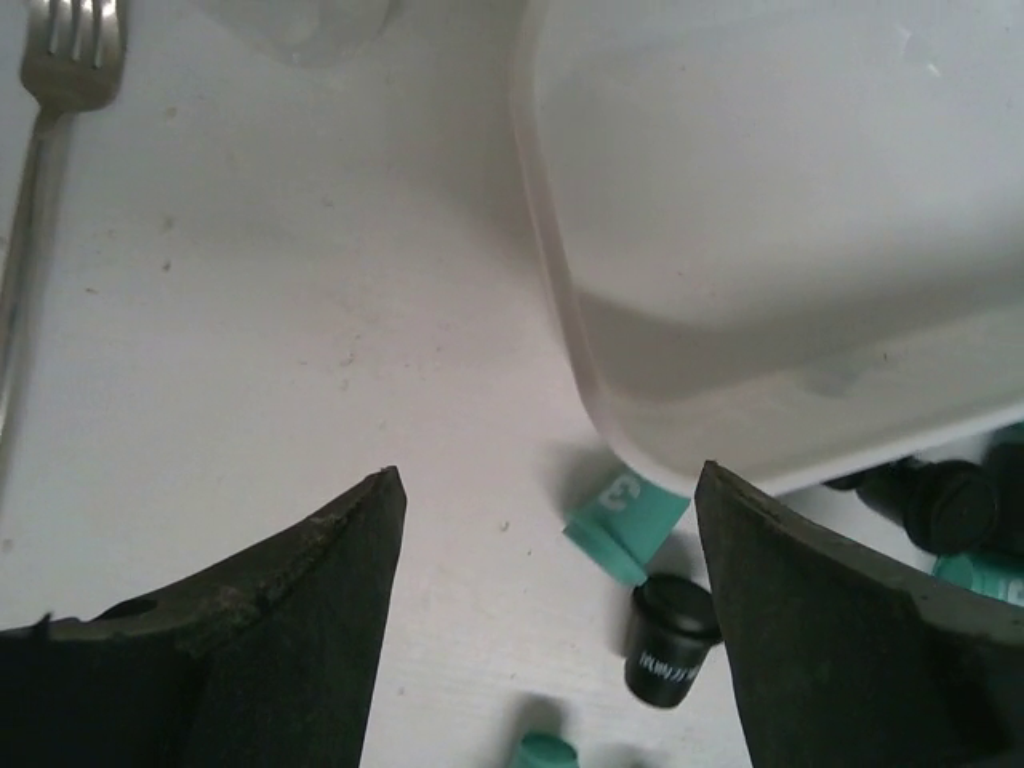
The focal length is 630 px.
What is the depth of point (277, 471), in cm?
22.4
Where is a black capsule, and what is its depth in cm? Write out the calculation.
Position in the image: (669, 640)
Edge pixels: (665, 707), (681, 577)
Span in the image = sqrt((681 - 665)^2 + (707 - 577)^2) = 131 px
Physical span ≈ 4.9 cm
Depth = focal length * physical span / span in the image = 630 * 4.9 / 131 = 23.6 cm
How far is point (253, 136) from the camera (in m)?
0.207
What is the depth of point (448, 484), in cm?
23.4
